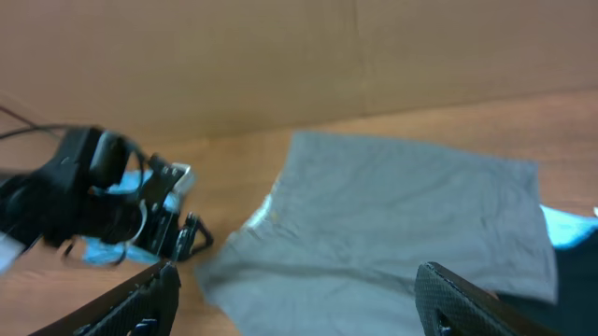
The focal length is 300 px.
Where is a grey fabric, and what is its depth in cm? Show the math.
Location: (389, 204)
Endpoints: (234, 234), (547, 234)
Apparent size = 547 - 234 = 313 px
True size ~ 57.7 cm
Depth = focal length * true size / apparent size = 300 * 57.7 / 313 = 55.3 cm
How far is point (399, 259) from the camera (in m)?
0.55
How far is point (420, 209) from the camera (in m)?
0.58
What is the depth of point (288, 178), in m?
0.71
